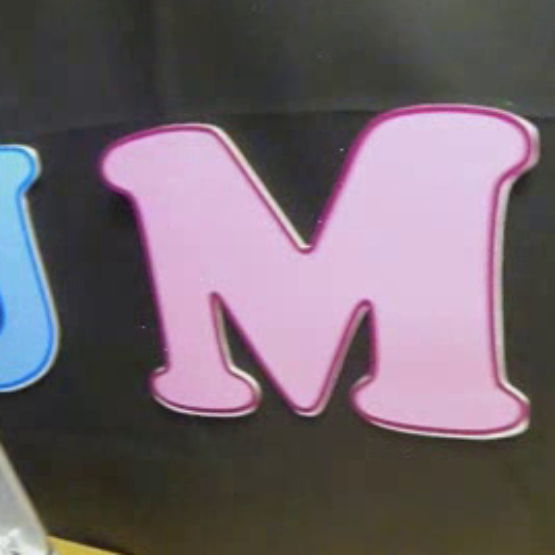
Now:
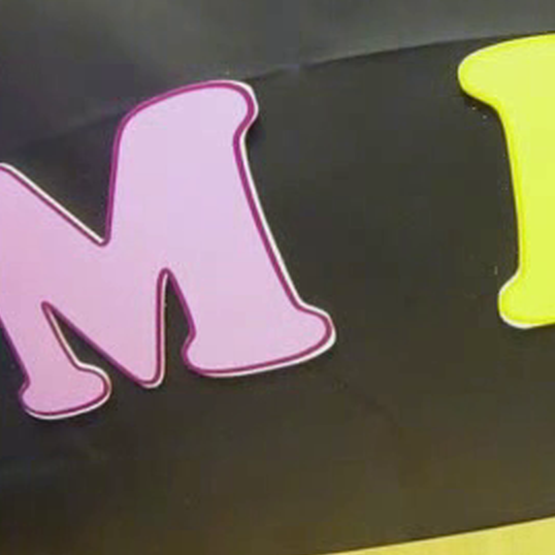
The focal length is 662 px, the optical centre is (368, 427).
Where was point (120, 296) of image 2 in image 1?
[305, 311]
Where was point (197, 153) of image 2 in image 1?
[448, 185]
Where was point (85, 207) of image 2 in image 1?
[296, 203]
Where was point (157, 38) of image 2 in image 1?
[437, 37]
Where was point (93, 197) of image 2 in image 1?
[309, 194]
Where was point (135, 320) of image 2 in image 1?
[312, 342]
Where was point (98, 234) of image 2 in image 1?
[302, 237]
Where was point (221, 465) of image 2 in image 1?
[346, 505]
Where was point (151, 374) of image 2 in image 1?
[310, 402]
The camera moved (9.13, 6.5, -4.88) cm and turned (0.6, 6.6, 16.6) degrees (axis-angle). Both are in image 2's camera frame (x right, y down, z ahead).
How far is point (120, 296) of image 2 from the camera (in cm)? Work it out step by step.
Match in image 1: (305, 311)
Lens distortion: too large to triangulate
Estimated depth: about 59.9 cm
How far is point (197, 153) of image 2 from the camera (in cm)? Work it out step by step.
Match in image 1: (448, 185)
Lens distortion: too large to triangulate
Estimated depth: about 51.2 cm
